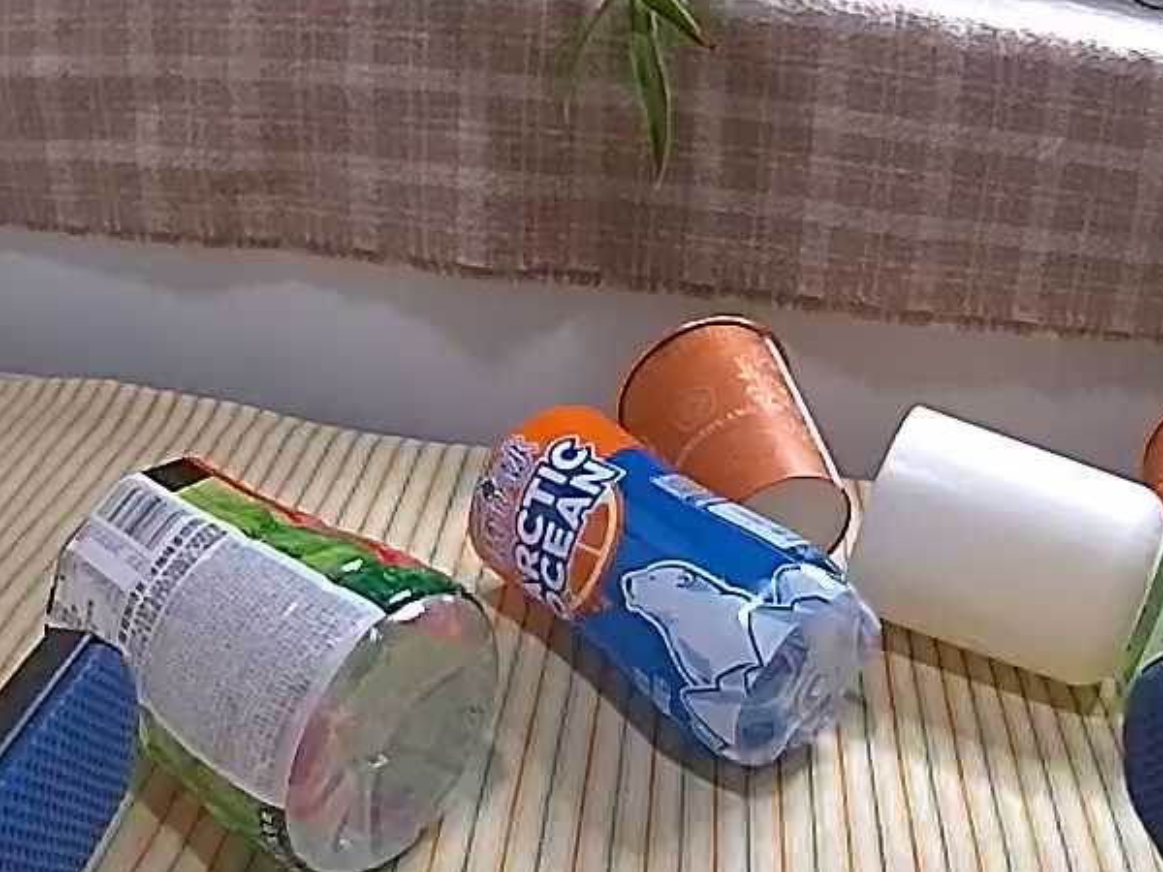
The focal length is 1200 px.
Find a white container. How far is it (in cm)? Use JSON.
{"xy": [987, 541], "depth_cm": 36.2}
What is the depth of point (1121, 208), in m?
0.484
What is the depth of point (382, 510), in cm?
43.6
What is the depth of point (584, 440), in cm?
37.6
